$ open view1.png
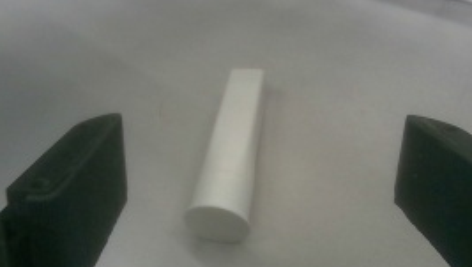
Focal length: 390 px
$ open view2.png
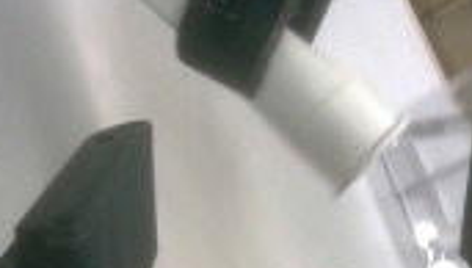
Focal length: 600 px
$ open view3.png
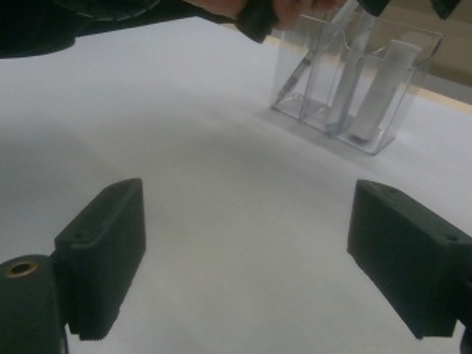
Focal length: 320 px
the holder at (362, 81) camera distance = 285 millimetres
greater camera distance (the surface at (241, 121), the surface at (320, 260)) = The surface at (241, 121)
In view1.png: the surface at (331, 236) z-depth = 161 millimetres
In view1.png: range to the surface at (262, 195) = 177 millimetres
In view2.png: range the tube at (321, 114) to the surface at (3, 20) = 106 millimetres
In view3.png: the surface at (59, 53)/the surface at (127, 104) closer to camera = The surface at (127, 104)
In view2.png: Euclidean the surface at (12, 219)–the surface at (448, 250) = 239 millimetres
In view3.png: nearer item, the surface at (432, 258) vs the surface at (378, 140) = The surface at (432, 258)
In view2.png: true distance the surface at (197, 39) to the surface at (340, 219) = 162 millimetres
